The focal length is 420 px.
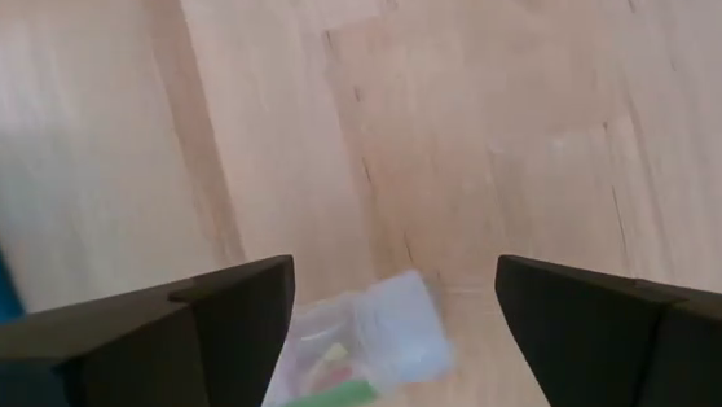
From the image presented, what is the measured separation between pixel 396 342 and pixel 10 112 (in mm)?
175

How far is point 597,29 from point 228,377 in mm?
149

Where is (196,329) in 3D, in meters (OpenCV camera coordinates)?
(-0.024, 0.018, 0.061)

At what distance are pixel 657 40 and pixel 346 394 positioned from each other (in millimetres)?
162

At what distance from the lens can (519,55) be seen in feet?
0.462

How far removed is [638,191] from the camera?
0.456ft

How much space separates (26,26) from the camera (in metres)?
0.162

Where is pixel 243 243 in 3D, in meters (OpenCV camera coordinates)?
(-0.044, 0.015, 0.156)

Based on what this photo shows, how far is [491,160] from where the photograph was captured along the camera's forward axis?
14.4 centimetres

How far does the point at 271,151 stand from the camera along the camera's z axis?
0.153 metres

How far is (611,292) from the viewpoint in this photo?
0.225 feet

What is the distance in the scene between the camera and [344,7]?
147mm

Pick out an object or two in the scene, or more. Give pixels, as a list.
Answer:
- small clear packet (361,348)

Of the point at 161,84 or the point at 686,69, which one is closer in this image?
the point at 686,69

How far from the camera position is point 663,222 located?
0.455 feet

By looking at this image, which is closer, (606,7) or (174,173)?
(606,7)

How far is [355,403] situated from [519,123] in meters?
0.117
